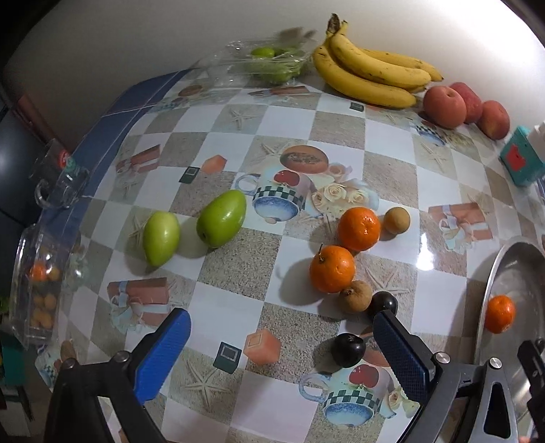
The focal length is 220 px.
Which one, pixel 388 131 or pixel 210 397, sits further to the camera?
pixel 388 131

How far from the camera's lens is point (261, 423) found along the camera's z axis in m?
0.125

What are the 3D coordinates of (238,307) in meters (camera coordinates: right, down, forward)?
(-0.029, 0.073, 0.175)

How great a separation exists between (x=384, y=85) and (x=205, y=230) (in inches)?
12.18

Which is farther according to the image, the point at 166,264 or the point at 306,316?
the point at 166,264

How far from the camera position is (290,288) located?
0.178 m

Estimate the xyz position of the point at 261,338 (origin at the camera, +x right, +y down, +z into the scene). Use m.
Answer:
(-0.010, 0.095, 0.161)

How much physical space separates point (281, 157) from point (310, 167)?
3.5cm

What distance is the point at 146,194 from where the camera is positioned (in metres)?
0.247

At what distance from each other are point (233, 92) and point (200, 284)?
303 mm

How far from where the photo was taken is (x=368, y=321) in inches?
6.15

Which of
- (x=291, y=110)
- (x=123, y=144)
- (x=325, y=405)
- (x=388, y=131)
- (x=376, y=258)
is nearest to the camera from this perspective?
(x=325, y=405)

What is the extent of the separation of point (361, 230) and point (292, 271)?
6.8 centimetres

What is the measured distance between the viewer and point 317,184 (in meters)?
0.219

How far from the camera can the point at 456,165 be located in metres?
0.210

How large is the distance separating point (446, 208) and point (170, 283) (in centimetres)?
30.3

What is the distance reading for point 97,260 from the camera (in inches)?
8.54

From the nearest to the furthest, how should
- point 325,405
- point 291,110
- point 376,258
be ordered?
point 325,405, point 376,258, point 291,110

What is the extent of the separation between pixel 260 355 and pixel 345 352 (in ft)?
0.227

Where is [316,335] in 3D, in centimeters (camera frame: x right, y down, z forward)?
(3.5, 9.1, 15.7)

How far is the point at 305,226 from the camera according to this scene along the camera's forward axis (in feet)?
0.660

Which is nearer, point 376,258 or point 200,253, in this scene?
point 376,258

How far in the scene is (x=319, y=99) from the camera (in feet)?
0.927
